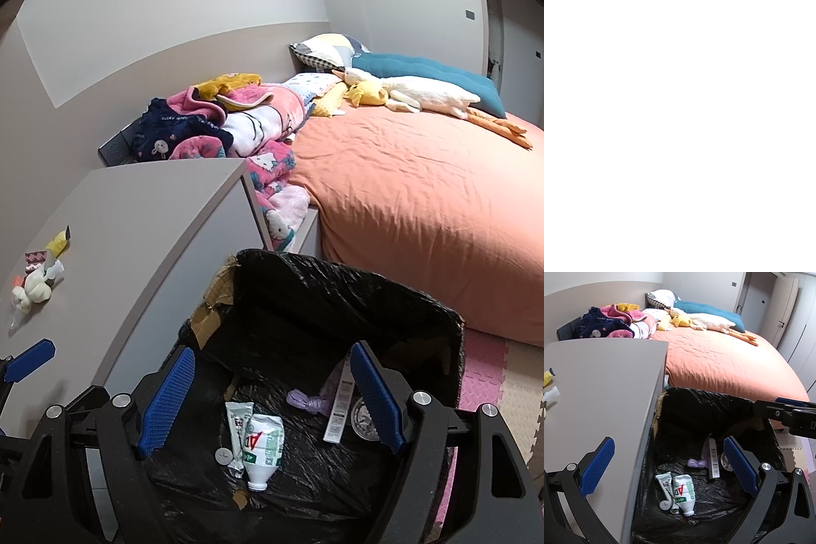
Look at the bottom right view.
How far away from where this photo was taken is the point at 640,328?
0.657 metres

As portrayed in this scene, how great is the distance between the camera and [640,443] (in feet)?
0.547

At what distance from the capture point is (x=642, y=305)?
1.222 metres

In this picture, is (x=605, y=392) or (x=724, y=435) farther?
(x=724, y=435)

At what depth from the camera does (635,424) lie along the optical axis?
0.585ft

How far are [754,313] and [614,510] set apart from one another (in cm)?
455.2

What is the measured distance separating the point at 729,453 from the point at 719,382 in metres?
0.753

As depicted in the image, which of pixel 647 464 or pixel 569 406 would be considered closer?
pixel 569 406

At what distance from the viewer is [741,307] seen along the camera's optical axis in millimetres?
2854

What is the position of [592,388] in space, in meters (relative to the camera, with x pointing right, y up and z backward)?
(-0.156, 0.034, -0.202)

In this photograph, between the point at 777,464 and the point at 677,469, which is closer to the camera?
the point at 777,464

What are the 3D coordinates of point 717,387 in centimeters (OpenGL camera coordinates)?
(23.5, 12.6, -81.3)

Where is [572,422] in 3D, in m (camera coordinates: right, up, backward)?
(-0.163, -0.024, -0.155)

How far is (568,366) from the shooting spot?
22.9 centimetres

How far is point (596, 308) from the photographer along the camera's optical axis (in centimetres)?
40.2

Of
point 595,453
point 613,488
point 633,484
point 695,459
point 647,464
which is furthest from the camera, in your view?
point 695,459

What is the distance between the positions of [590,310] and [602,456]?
672 millimetres

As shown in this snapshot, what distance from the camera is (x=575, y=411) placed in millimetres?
168

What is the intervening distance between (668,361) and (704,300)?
2.332 m

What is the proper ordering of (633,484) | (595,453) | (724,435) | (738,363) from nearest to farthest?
(595,453) < (633,484) < (724,435) < (738,363)

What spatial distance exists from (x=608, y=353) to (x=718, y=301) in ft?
9.359

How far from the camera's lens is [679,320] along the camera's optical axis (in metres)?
1.171

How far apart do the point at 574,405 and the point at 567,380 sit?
85 millimetres
